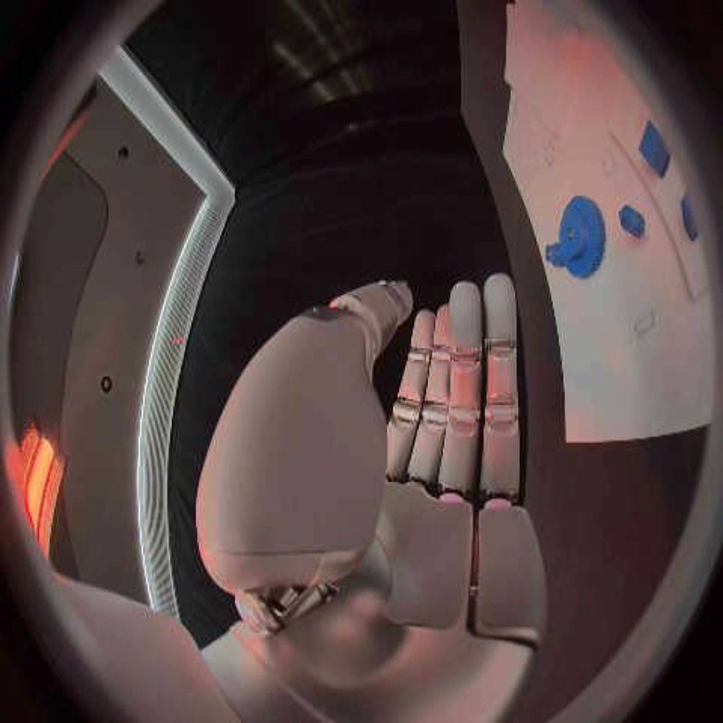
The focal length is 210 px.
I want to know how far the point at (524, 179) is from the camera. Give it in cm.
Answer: 21.4 cm
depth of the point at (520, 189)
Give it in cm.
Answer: 23.5 cm
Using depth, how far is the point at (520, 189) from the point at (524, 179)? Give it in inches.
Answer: 0.9 in
